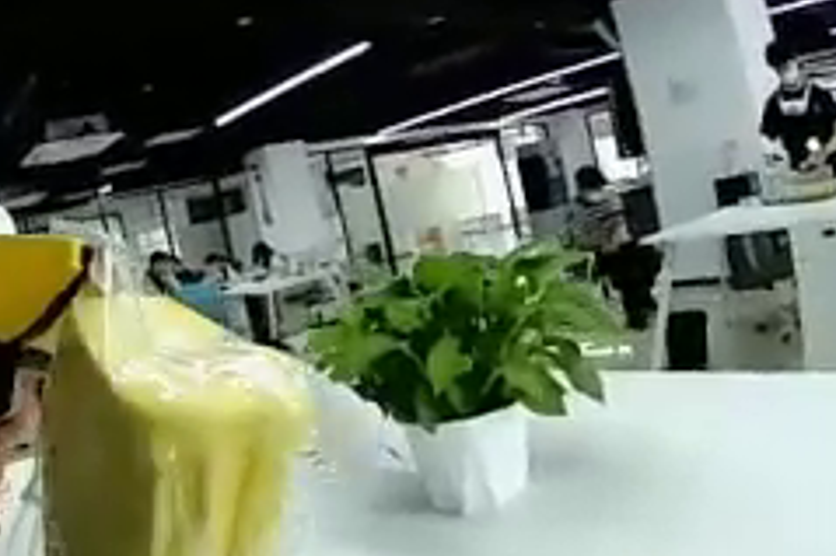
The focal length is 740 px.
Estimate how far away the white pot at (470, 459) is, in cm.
91.1
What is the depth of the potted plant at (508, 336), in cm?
87.2
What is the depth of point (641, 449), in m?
0.919
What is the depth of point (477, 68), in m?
5.499
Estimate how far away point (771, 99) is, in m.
3.653
